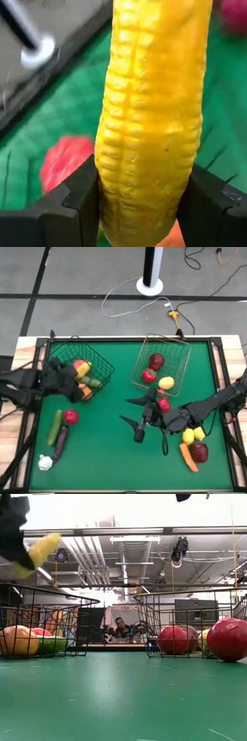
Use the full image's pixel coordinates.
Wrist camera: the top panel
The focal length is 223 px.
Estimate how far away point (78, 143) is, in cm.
27.0
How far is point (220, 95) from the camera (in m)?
0.313
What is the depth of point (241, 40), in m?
0.347
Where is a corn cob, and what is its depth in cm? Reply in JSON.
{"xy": [152, 109], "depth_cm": 7.0}
